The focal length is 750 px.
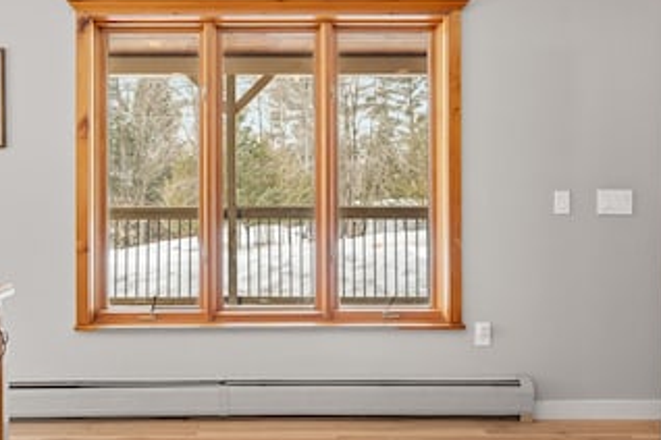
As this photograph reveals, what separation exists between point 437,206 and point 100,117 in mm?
1813

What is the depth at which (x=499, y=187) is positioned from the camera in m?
3.97

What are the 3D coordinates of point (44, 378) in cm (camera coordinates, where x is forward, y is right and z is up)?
(368, -144, -81)

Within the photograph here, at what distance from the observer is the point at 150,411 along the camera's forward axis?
3.71 metres

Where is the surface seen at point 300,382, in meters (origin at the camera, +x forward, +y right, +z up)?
(3.85, -0.16, -0.81)

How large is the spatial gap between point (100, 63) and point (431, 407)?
241 centimetres

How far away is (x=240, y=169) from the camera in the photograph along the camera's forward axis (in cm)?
393

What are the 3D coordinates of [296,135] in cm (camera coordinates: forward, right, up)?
(397, -19, 45)

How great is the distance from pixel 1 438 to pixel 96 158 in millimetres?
1815

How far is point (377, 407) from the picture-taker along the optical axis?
3.86m

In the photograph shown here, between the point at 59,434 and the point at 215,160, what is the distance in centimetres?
154

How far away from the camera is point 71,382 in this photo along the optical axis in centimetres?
368

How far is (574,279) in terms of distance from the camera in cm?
404

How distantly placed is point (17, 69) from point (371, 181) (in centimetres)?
192

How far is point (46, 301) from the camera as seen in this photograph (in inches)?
144

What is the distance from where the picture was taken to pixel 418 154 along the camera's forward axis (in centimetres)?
406

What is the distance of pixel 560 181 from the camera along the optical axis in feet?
13.1

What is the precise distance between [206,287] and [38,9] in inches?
65.6
